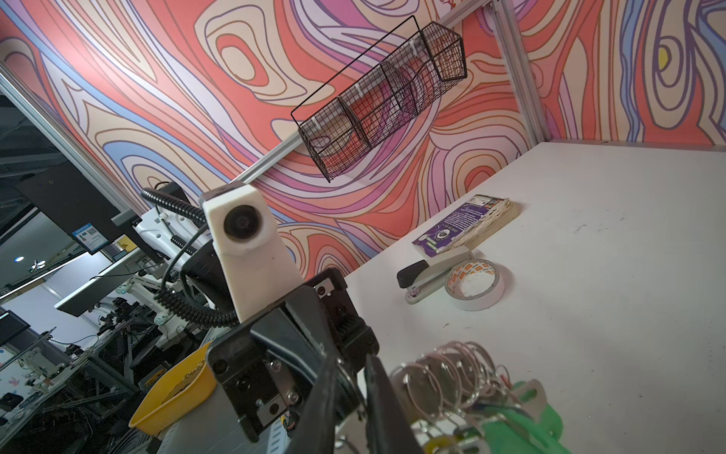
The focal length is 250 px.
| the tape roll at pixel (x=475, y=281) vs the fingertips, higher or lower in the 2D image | higher |
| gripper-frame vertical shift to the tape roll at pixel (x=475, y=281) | 190 mm down |
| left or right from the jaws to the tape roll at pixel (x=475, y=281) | right |
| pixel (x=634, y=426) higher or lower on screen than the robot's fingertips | lower |
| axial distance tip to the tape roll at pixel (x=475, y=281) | 287 mm |
